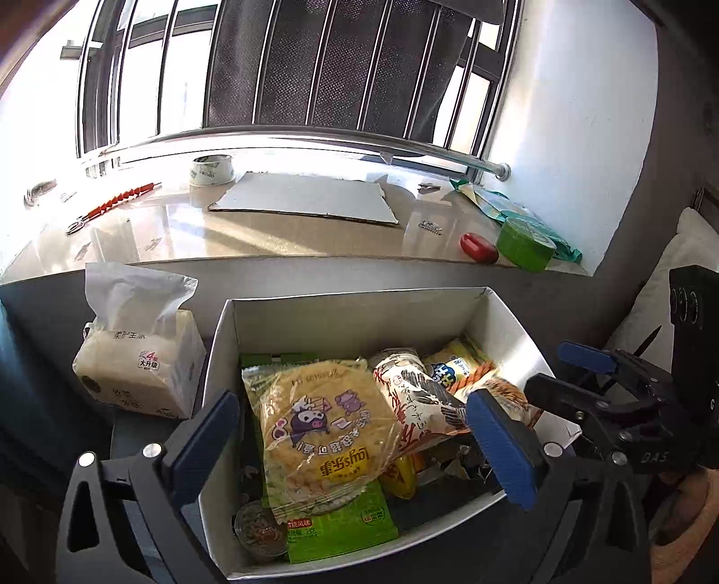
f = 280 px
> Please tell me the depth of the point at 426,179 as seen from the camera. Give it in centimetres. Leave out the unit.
67.7
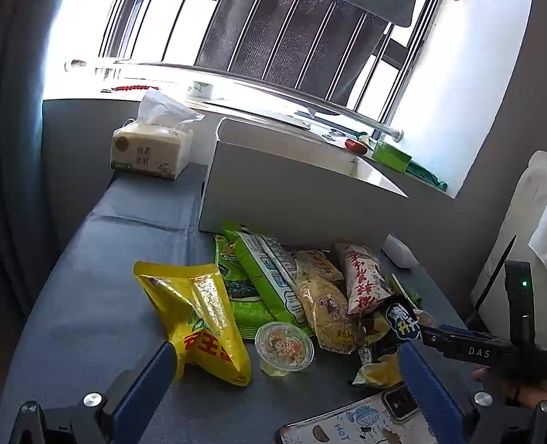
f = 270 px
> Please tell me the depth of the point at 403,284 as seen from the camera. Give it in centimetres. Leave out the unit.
38.6
